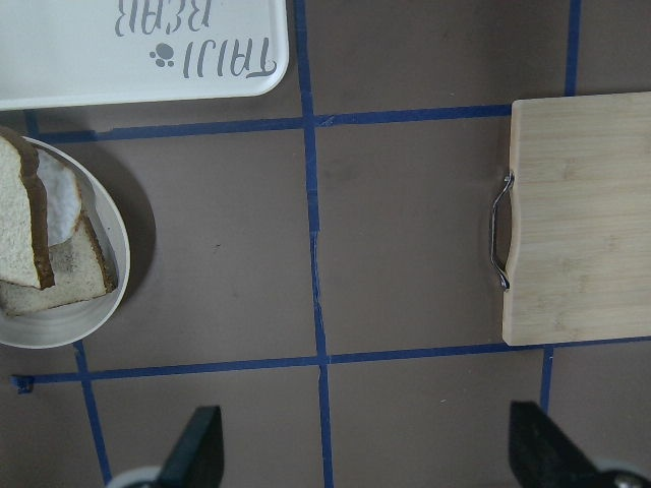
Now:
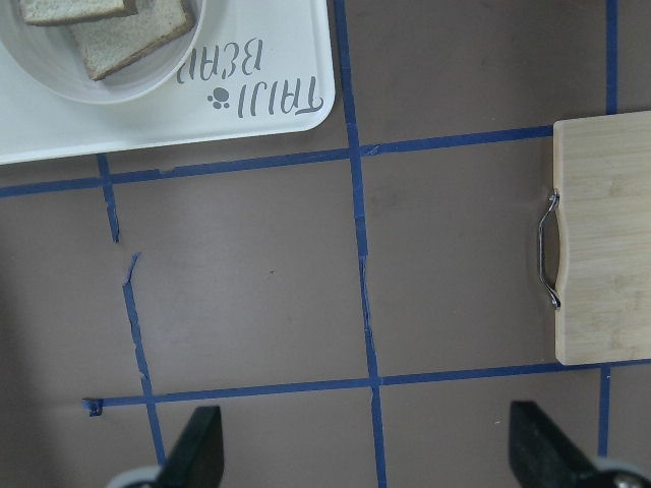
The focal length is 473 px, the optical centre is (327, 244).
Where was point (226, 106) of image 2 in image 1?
[170, 64]
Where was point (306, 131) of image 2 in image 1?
[257, 97]
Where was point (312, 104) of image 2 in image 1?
[265, 67]
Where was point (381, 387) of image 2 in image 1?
[330, 366]
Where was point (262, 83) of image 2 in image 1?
[211, 42]
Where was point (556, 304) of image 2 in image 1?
[505, 286]
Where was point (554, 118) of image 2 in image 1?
[513, 97]
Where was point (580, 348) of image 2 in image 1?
[525, 329]
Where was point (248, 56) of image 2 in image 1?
[196, 10]
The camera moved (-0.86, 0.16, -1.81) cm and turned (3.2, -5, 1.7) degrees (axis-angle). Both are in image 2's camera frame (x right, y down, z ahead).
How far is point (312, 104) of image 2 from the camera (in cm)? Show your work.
In image 1: (265, 67)
Lens distortion: small
Without the rotation = (265, 67) rotated by (-3.2, 5, -1.7) degrees = (303, 99)
Disparity in x = 303 - 312 = -9 px, too small to triangulate
Depth by eye: about 43.7 cm
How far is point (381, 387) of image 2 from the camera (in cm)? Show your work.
In image 1: (330, 366)
Lens distortion: small
Without the rotation = (330, 366) rotated by (-3.2, 5, -1.7) degrees = (376, 395)
Disparity in y = 395 - 387 = 8 px, too small to triangulate
Depth by eye: about 49.8 cm
